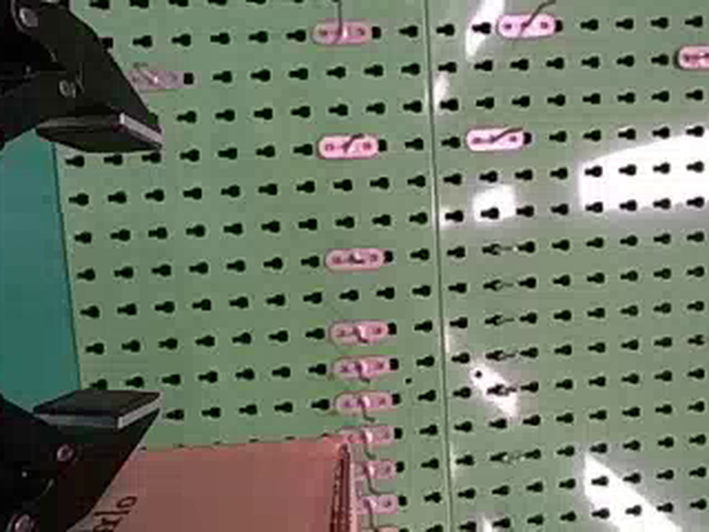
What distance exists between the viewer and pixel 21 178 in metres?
0.671

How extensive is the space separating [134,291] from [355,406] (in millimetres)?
367

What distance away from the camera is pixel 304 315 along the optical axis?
704 mm

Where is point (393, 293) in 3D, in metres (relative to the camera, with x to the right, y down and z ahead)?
(0.061, 0.044, 0.749)

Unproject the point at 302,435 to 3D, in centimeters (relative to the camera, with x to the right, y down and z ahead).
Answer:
(-7.9, 25.9, 72.8)

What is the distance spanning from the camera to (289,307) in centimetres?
70.1

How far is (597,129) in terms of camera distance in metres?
0.712

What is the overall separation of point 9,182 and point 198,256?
0.273 m

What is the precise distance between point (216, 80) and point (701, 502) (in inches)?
42.02

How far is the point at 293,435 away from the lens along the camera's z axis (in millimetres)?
727

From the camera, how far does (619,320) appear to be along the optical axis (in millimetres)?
772

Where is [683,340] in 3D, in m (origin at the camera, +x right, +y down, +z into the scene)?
(0.547, 0.124, 0.775)

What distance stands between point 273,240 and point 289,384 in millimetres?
215

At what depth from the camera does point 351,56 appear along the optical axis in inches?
26.73

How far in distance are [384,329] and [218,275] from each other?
254mm

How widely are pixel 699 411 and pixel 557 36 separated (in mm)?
664

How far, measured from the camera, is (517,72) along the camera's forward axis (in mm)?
686

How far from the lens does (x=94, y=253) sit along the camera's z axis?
68.7 cm
